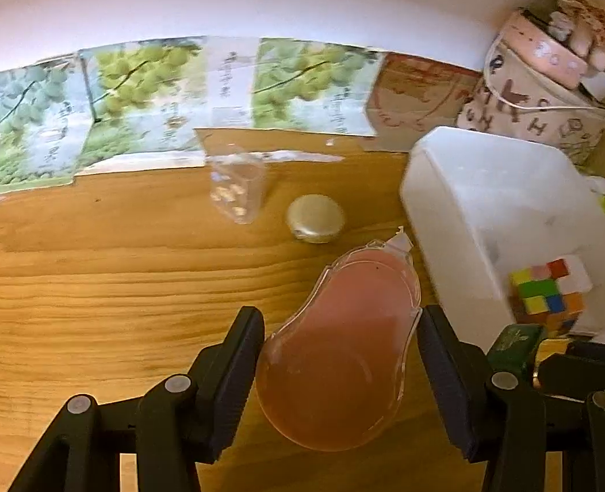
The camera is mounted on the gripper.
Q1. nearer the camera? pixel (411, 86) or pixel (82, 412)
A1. It looks like pixel (82, 412) is nearer.

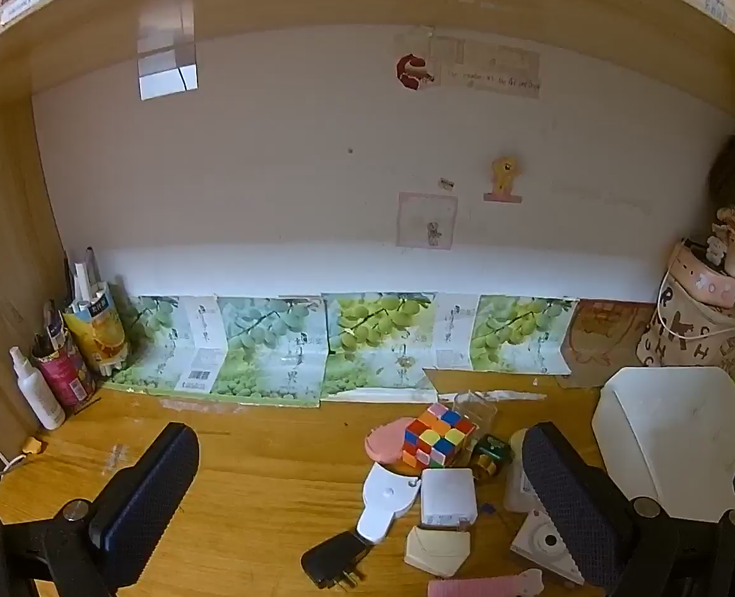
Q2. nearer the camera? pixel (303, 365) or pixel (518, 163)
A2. It looks like pixel (518, 163) is nearer.

